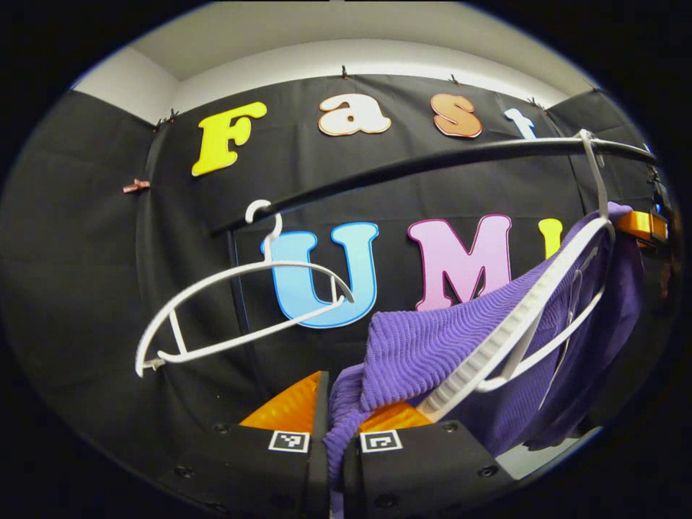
additional distance pixel (x=202, y=226) beyond pixel (x=327, y=437):
558 millimetres.
more remote of pixel (x=398, y=425) and pixel (x=239, y=414):
Pixel (x=239, y=414).
pixel (x=239, y=414) to pixel (x=358, y=330) straight line:
618 millimetres.
pixel (x=358, y=330) z distance from camera:
598 millimetres.
pixel (x=343, y=206) depth:
617 millimetres.
pixel (x=394, y=151) depth value:
617 millimetres.
